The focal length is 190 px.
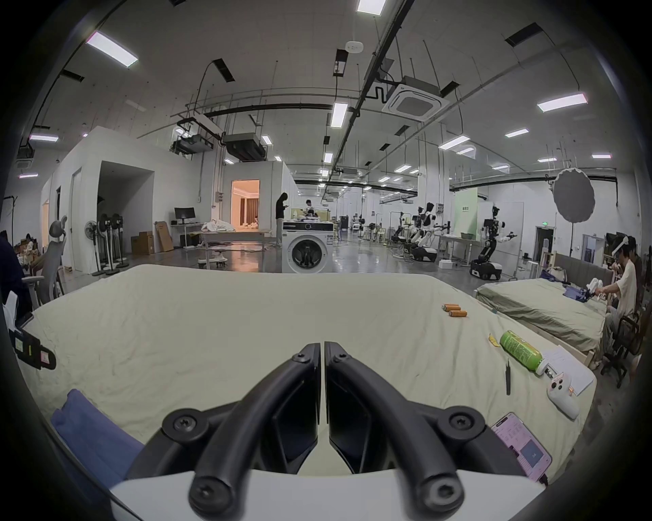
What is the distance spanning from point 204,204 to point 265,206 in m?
2.292

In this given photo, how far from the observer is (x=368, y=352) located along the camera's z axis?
0.421 metres

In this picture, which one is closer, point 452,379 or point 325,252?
point 452,379

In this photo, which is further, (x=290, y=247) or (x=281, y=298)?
(x=290, y=247)

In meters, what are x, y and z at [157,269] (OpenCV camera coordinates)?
(-1.062, 0.056, 0.906)

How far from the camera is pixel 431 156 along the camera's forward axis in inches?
235.97

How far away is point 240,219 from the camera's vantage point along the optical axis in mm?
7042

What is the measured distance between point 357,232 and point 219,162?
20.555 ft

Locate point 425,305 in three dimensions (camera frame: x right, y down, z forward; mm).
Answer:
(389, 175, 682)

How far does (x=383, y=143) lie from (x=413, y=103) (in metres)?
6.516

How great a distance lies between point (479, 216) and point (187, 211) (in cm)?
855.9

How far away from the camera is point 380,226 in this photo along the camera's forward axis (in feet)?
26.389

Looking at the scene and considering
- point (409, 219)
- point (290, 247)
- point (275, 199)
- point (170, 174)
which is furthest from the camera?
point (409, 219)

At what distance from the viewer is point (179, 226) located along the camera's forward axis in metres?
4.960

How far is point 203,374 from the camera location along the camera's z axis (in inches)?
11.59

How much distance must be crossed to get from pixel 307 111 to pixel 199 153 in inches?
171.63

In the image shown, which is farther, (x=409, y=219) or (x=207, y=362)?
(x=409, y=219)

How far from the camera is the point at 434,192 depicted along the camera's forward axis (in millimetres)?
6242

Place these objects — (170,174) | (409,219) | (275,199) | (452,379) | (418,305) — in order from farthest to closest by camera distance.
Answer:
(409,219), (275,199), (170,174), (418,305), (452,379)

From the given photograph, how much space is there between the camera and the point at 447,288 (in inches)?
34.53

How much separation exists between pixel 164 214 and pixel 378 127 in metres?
8.762

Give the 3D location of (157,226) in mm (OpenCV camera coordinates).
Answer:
(-4748, -971, 3991)

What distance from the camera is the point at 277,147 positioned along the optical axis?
27.770ft
